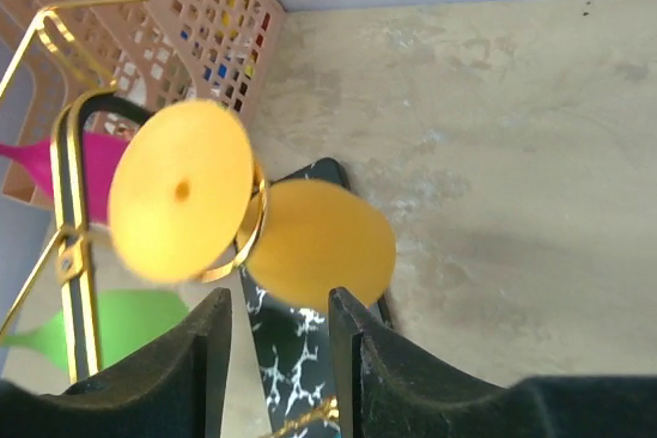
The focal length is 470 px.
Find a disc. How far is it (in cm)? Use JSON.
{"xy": [326, 241], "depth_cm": 25.3}
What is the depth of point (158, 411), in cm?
6.6
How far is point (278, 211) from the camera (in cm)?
23.8
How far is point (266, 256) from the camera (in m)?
0.244
